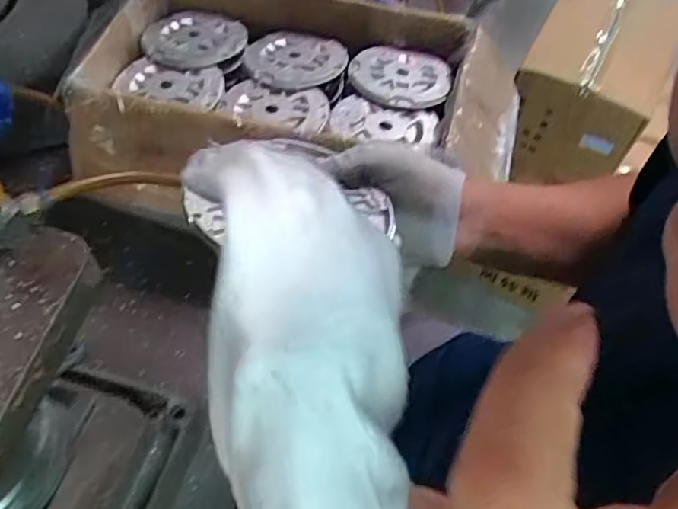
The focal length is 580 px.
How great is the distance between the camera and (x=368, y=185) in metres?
0.41

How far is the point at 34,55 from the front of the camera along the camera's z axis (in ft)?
3.37

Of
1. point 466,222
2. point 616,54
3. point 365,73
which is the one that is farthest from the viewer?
point 616,54

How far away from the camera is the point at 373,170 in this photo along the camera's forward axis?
410 mm

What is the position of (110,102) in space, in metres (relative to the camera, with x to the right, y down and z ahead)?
(-0.254, -0.169, 0.644)

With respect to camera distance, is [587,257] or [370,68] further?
[370,68]

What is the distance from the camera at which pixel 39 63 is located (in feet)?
3.44

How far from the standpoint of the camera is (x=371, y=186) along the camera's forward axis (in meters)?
0.41

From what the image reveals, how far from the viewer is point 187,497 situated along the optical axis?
602mm

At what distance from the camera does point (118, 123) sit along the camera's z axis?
65.1cm

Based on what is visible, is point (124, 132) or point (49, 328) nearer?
point (49, 328)

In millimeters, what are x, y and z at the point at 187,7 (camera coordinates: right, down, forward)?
(-207, -338, 793)

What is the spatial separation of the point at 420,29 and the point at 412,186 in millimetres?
412

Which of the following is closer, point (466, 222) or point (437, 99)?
point (466, 222)

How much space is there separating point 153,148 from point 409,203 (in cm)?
39.2

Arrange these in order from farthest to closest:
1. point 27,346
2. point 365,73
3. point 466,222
point 365,73
point 466,222
point 27,346

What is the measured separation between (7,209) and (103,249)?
1.275ft

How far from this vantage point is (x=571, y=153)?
3.612 ft

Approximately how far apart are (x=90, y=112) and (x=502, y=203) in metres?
0.46

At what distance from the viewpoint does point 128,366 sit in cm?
68.9

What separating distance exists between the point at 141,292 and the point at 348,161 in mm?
453

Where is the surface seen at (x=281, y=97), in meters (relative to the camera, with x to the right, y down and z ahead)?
(-0.072, -0.196, 0.722)

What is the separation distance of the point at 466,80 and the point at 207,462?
0.52m
